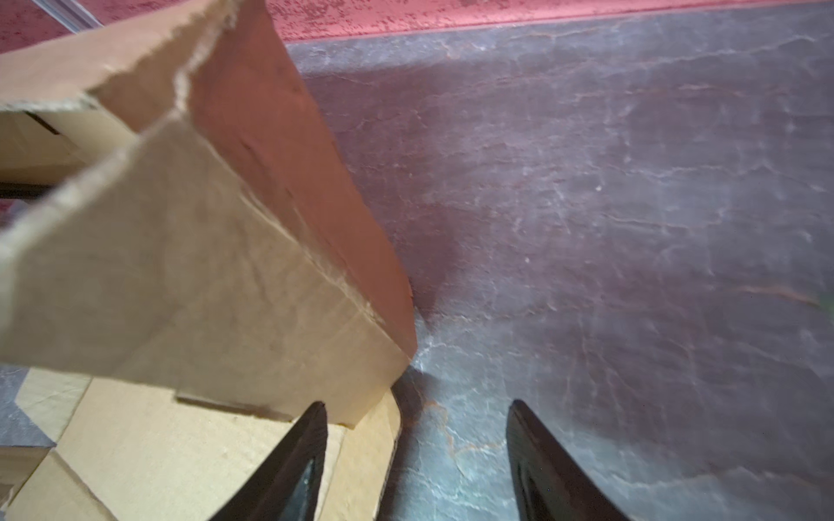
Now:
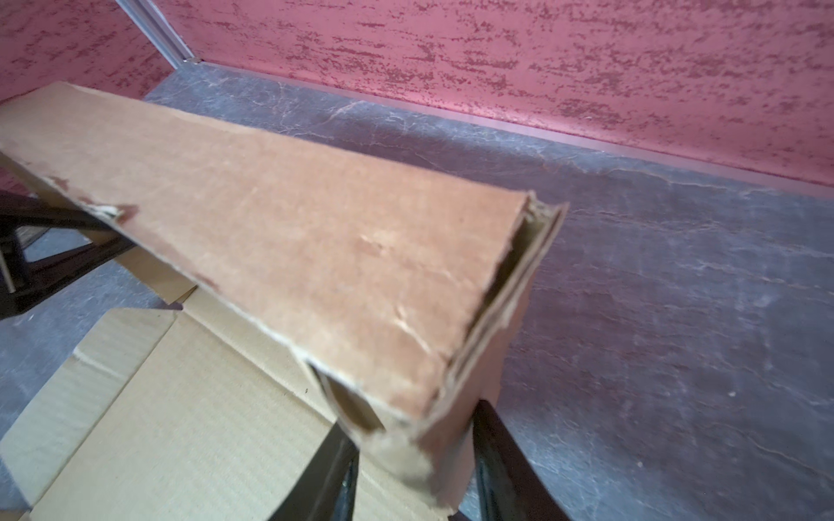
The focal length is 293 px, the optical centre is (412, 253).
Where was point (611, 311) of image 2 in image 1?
[505, 155]
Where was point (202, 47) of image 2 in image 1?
hidden
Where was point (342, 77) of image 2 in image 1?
hidden
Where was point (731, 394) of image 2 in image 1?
[598, 188]
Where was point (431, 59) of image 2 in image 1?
out of view
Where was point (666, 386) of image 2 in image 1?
[548, 198]
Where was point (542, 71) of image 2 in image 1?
out of view
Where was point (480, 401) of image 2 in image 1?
moved
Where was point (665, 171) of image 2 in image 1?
[550, 28]
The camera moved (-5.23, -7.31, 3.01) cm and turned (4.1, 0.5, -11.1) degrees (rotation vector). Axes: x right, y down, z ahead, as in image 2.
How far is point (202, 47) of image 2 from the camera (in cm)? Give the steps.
Same point in image 1: hidden, so can't triangulate
Estimated depth ~ 54.4 cm
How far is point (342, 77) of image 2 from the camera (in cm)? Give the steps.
Same point in image 1: hidden, so can't triangulate
Estimated depth ~ 40.1 cm
